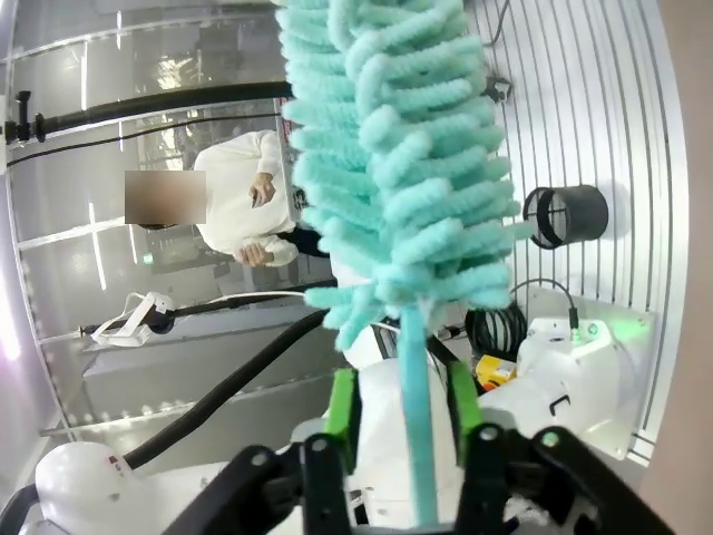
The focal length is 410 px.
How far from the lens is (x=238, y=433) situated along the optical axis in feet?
8.056

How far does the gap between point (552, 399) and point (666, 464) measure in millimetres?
160

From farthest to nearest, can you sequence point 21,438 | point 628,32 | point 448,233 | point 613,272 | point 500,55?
point 21,438 → point 500,55 → point 613,272 → point 628,32 → point 448,233

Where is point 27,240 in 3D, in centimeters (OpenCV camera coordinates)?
(-185.4, -22.0, 182.4)

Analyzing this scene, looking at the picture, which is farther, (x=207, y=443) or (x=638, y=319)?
(x=207, y=443)

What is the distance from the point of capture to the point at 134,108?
32.1 centimetres

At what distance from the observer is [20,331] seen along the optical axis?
73.33 inches

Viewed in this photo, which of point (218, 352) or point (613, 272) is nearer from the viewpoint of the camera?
point (613, 272)

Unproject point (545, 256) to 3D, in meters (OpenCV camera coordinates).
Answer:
(0.309, -0.033, 0.579)

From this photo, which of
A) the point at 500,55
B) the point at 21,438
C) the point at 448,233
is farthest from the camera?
the point at 21,438

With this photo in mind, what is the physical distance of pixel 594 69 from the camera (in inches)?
16.18

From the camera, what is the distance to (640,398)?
1.391 feet

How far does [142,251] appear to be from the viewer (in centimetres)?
210.2

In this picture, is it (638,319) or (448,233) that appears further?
(638,319)

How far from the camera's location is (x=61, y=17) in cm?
158.8

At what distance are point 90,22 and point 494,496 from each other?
2.704 metres

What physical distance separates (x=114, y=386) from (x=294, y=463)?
272.1 centimetres

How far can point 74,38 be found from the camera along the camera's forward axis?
5.453ft

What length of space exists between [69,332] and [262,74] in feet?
6.463

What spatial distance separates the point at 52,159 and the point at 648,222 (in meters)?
2.542

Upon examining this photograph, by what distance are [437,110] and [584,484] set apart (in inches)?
4.18

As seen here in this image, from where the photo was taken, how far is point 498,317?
25.70 inches

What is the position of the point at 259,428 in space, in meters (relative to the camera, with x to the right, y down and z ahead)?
(-0.578, 0.990, 2.503)
